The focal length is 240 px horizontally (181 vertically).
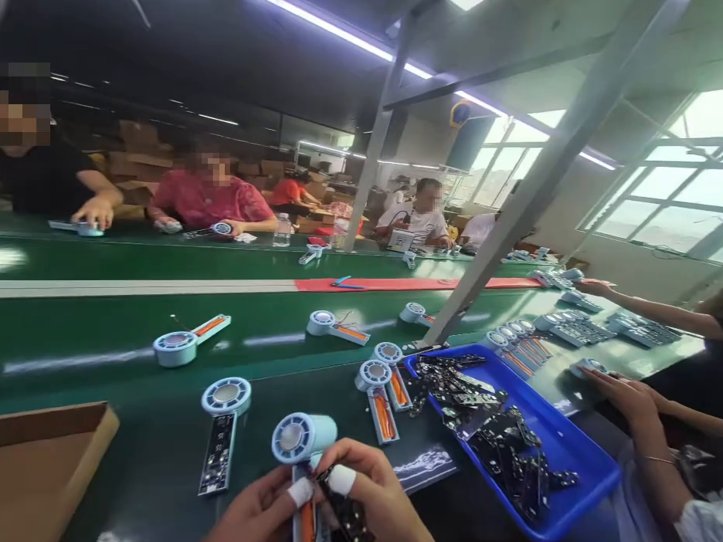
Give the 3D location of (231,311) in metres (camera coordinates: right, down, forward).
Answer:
(-0.342, 0.144, 0.665)

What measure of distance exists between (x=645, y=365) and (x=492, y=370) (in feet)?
2.628

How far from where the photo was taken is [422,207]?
5.138ft

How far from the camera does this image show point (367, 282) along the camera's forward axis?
90.1 cm

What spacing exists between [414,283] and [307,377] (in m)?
0.644

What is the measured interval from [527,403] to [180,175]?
1515mm

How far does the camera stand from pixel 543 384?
570 millimetres

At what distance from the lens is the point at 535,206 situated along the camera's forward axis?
1.240ft

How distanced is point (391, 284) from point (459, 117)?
106.2cm

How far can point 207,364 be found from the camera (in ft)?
1.475

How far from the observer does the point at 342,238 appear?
3.804ft

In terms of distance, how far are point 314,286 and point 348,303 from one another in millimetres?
142

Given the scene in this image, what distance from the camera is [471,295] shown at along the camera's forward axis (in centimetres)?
49.6

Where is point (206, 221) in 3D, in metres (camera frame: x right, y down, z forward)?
(-0.688, -0.293, 1.134)

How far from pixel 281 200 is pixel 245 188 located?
2.129m

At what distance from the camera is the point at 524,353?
0.608 meters

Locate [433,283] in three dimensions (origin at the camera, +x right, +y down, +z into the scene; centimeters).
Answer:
(30.4, 7.0, 100.3)

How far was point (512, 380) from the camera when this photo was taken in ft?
1.749
